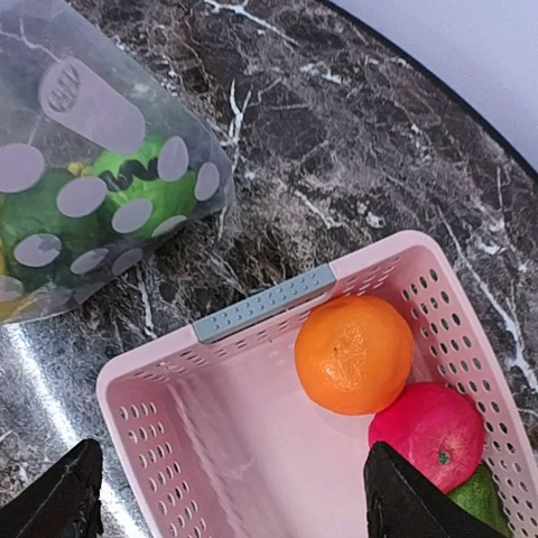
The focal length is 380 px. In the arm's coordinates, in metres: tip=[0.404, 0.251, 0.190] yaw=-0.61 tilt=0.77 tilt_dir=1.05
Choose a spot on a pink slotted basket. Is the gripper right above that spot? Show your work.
Pink slotted basket: pixel (229, 454)
Where the gripper would land: (256, 419)
Gap right in the image ≈ -0.020 m
Gap up in the image ≈ -0.026 m
Image right, in the arm's axes = (cos(yaw), sin(yaw)) = (cos(-0.61), sin(-0.61)) = (0.820, -0.573)
Image up, in the arm's axes = (-sin(yaw), cos(yaw)) = (0.573, 0.820)
Move = gap right × image right + gap up × image up = -0.020 × (0.820, -0.573) + (-0.026) × (0.573, 0.820) = (-0.031, -0.010) m
Target = tip + move = (0.404, 0.251) + (-0.031, -0.010) = (0.373, 0.241) m
Distance to move = √((-0.031)² + (-0.010)²) = 0.033 m
Lined up (within 0.02 m)? 0.033 ≥ 0.02, so no
